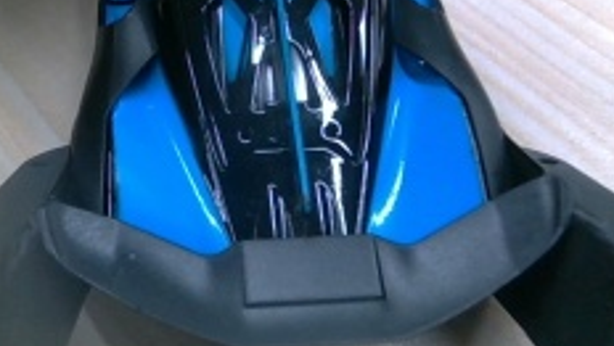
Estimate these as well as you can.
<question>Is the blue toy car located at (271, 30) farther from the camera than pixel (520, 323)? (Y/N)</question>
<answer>N.</answer>
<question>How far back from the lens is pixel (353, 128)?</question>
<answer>About 7.4 centimetres.</answer>
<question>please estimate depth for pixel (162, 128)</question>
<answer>About 7.2 centimetres.</answer>
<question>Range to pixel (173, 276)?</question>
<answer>About 6.1 centimetres.</answer>
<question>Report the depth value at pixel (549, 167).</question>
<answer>About 8.5 centimetres.</answer>
